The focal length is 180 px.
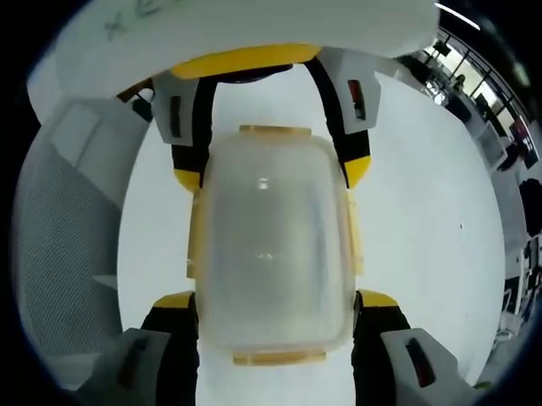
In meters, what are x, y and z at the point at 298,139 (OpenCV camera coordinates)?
(0.024, -0.067, 0.162)

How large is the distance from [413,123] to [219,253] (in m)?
0.477

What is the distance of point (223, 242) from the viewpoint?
13.2 centimetres

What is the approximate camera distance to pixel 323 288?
0.407 ft

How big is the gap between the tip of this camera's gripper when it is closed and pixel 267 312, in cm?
2.9

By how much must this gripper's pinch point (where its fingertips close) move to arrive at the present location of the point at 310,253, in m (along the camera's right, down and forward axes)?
(0.017, -0.021, 0.006)

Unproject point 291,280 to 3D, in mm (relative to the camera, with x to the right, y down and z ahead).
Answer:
(13, 54, 126)

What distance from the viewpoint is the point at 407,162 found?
24.4 centimetres

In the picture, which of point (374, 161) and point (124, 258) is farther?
point (374, 161)

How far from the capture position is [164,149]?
0.695ft

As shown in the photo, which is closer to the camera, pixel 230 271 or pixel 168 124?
pixel 168 124

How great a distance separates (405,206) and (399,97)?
359 mm

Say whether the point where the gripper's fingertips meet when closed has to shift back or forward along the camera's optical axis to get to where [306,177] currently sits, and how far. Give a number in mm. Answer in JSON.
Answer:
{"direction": "forward", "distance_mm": 24}

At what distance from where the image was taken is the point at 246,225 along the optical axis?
0.137m

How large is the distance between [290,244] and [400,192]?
205 millimetres

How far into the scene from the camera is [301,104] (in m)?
0.259

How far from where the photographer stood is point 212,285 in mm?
120

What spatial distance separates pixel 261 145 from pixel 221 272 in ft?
0.375

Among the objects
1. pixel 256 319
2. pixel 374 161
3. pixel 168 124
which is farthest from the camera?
pixel 374 161

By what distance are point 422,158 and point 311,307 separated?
0.346m

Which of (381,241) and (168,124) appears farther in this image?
(381,241)

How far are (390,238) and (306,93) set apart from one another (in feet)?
0.902

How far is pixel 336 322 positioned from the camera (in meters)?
0.113

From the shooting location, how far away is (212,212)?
0.137 meters

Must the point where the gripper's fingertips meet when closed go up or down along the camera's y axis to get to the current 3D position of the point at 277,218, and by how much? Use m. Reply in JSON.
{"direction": "up", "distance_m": 0.047}

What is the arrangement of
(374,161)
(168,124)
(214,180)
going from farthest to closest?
(374,161) → (214,180) → (168,124)

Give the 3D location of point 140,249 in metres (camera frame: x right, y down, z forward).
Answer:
(-0.160, 0.050, 0.167)
